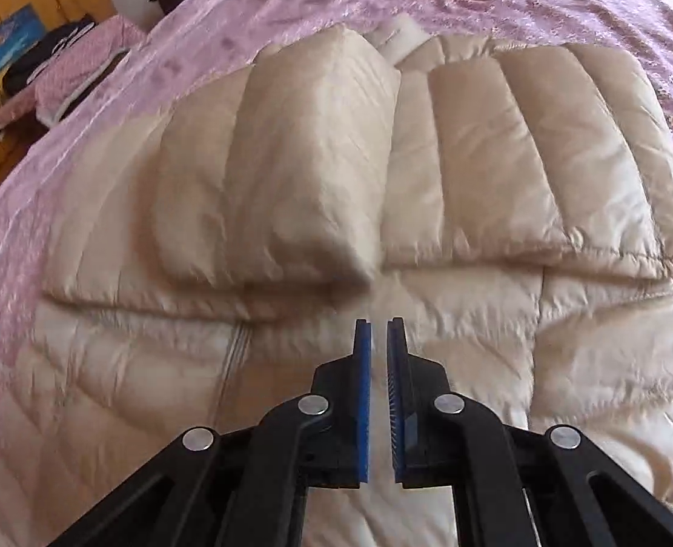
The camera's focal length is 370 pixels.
- Where in the image do you see the beige puffer jacket, and how far from the camera (in cm)?
- (486, 357), 13.1 cm
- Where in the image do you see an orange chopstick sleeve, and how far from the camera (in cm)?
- No orange chopstick sleeve visible
- What's the depth to the surface at (346, 444)? Report lengths in cm.
- 7.3 cm
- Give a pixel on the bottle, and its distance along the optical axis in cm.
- Not found
- Is the surface at (153, 357) nearer than 30 cm to the camera or not? Write 1 for yes and 0 for no.
- 1
